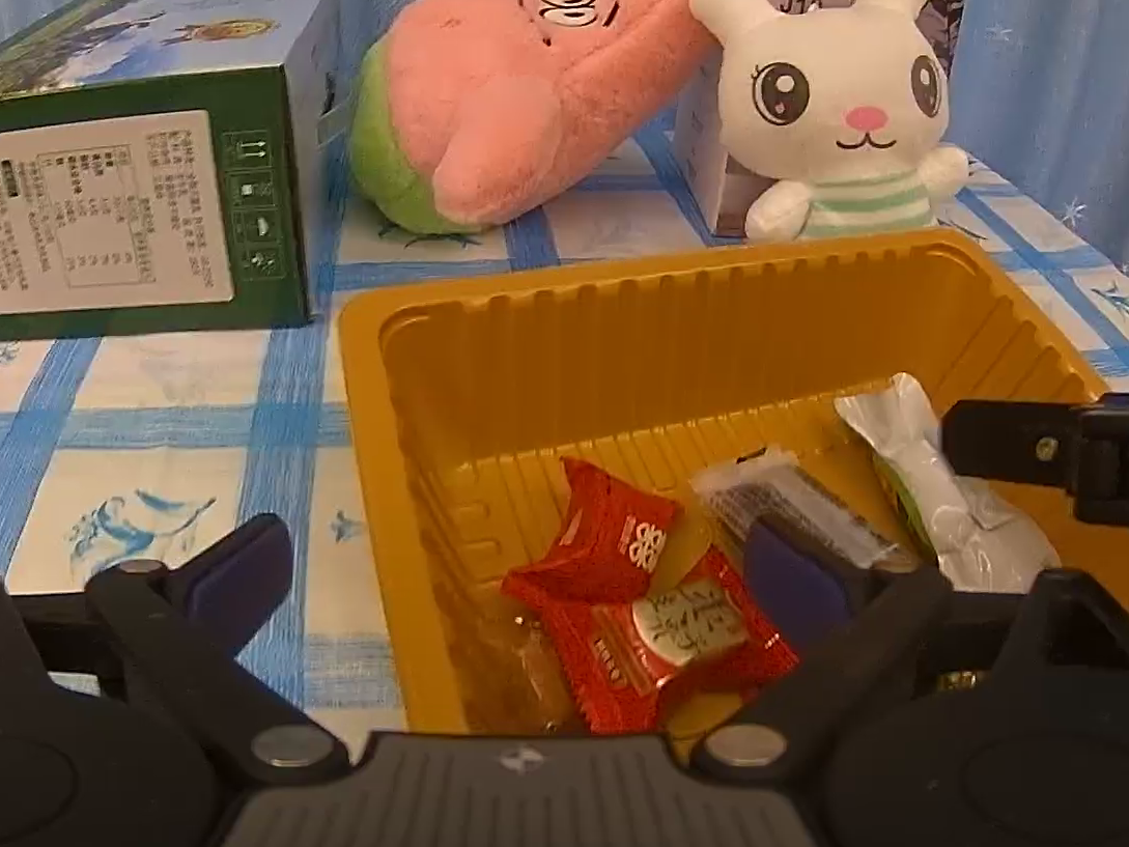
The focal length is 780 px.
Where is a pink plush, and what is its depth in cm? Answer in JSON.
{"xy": [497, 94], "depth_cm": 36.1}
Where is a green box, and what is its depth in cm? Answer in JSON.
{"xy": [122, 169], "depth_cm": 29.4}
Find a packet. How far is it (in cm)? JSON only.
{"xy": [992, 548], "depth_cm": 23.0}
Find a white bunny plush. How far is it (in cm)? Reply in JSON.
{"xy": [830, 99], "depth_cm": 31.6}
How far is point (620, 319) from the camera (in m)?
0.270
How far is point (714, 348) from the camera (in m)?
0.286
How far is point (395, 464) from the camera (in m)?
0.199
